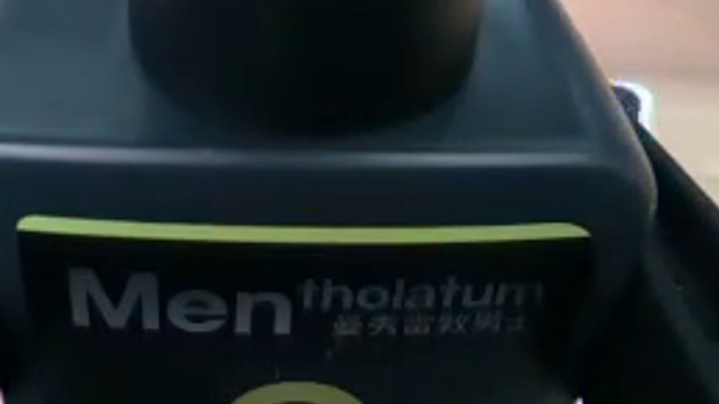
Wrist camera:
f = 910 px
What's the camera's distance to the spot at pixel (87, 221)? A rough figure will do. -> Approx. 8 cm
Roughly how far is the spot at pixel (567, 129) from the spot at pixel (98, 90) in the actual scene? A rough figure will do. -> Approx. 4 cm
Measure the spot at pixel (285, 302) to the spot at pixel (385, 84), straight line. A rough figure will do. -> Approx. 2 cm
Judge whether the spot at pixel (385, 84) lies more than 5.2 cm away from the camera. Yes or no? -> Yes
